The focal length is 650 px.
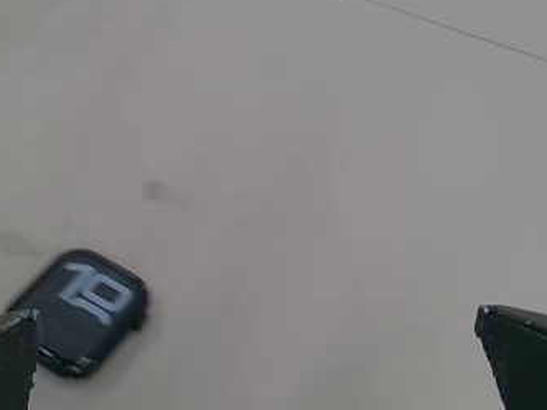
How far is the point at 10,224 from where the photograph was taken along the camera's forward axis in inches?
8.51

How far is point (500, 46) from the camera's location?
12.91 inches

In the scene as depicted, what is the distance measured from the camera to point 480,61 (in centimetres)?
31.9

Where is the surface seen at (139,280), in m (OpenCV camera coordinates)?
(-0.042, 0.024, 0.199)

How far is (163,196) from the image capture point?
0.768 feet

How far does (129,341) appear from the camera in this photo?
19.5cm

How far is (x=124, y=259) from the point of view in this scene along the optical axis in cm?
21.5

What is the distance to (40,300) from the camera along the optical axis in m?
0.189

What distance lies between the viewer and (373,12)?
32.9 cm

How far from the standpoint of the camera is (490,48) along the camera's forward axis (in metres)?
0.326
